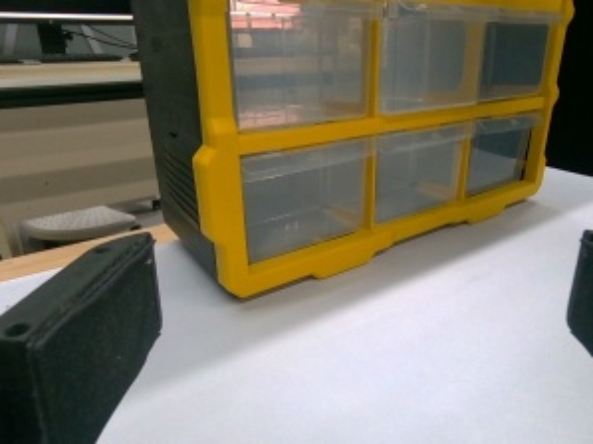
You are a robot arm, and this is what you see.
Need depth of the cabinet at pixel [223, 205] from the camera. I need it in millimetres. No need to be exact. Use a full sentence.
=> The cabinet at pixel [223, 205] appears at a camera distance of 276 mm.
How far does the camera sit from the point at [201, 64] (millimetres)? No need to be exact. Use a full sentence.
=> The estimated depth of the point at [201, 64] from the camera is 252 mm.
Where along the depth axis is the point at [118, 276], counting from the camera (millimetres)? No need to be exact. Use a full sentence.
=> The point at [118, 276] lies at roughly 76 mm from the camera.
Who is nearer to the camera, the point at [463, 314] or the point at [449, 205]? Use a full sentence.
=> Of the point at [463, 314] and the point at [449, 205], the lower depth value goes to the point at [463, 314].
How distant is the cabinet at pixel [223, 205] from the point at [118, 276] (millimetres)? No need to be exact. Use a full sentence.
=> From the point at [118, 276] to the cabinet at pixel [223, 205] it is 202 mm.
From the camera, how far is the point at [213, 155] (millimetres)? No need to be exact. Use a full sentence.
=> From where the picture was taken, the point at [213, 155] is about 264 mm away.
How much is the distance from the point at [463, 314] to the point at [213, 155] (millimetres)? No need to be exact. Use a full sentence.
=> The distance of the point at [463, 314] from the point at [213, 155] is about 198 mm.
Which sits further from the lens, the point at [270, 232] or the point at [143, 393]? Use a full sentence.
=> Comparing how far the point at [143, 393] and the point at [270, 232] are from the camera, the farther is the point at [270, 232].
